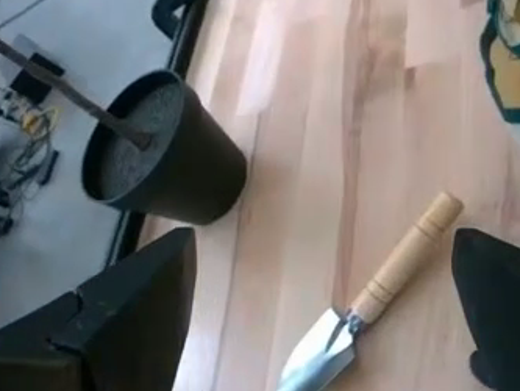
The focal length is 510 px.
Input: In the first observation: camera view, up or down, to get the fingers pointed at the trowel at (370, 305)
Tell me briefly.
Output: Down, as the camera sees it.
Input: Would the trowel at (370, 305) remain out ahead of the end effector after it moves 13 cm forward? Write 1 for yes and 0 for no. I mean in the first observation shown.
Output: 1
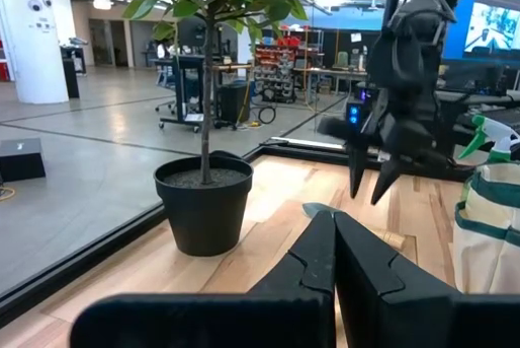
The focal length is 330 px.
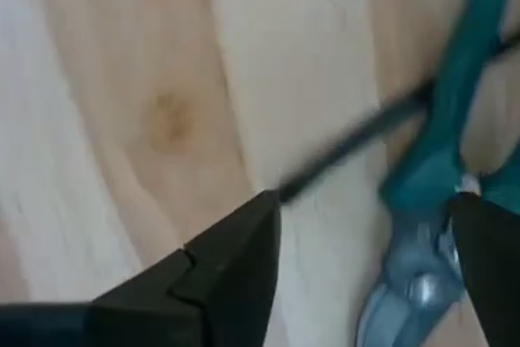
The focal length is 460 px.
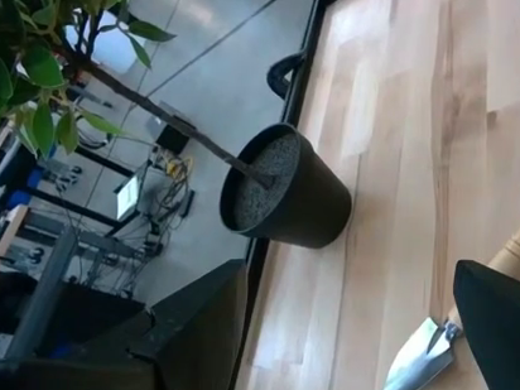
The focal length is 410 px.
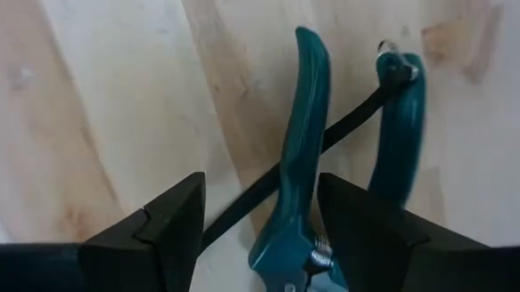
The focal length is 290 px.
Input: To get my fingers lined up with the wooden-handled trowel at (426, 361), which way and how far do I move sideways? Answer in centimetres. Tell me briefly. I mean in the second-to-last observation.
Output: 7.3 cm right, more or less.
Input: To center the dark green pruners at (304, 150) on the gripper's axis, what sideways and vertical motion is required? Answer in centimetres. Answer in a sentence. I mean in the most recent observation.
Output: Shift it 1.2 cm right and 1.7 cm up.
